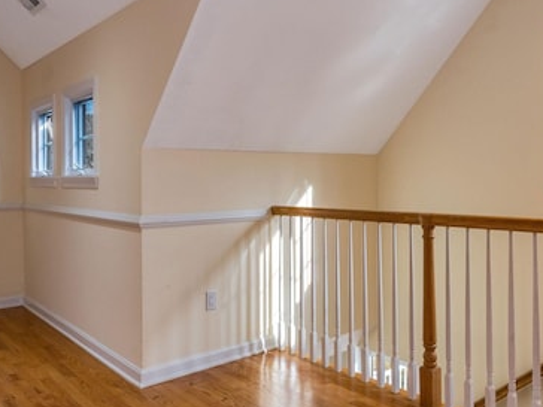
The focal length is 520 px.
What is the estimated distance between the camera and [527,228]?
2041 millimetres

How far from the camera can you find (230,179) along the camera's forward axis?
3250mm

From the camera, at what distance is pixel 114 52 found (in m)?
3.23

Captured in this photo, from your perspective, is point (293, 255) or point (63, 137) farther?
point (63, 137)

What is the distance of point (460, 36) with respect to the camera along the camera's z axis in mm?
3423

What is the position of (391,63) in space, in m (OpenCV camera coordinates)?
(0.79, -0.92, 3.34)

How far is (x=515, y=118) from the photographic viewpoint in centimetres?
319

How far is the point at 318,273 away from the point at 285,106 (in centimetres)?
122

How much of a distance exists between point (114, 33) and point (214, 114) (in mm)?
859

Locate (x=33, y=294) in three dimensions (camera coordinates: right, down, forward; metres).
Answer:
(-2.01, 0.77, 4.65)

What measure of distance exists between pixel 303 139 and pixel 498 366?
6.63ft

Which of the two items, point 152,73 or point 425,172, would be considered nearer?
point 152,73

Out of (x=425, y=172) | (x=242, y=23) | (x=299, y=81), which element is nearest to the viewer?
(x=242, y=23)

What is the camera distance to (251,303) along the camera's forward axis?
339cm

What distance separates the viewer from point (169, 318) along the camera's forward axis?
3045 mm

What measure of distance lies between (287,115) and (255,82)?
1.33 ft

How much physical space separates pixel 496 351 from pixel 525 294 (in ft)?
1.59

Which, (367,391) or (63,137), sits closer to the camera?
(367,391)

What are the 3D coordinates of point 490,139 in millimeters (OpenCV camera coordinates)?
(1454, -427, 3334)

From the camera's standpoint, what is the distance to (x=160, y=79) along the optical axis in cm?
277

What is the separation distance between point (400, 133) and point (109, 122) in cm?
210

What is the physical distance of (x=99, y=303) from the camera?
3453 mm

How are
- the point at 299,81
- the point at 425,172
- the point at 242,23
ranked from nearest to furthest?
the point at 242,23, the point at 299,81, the point at 425,172
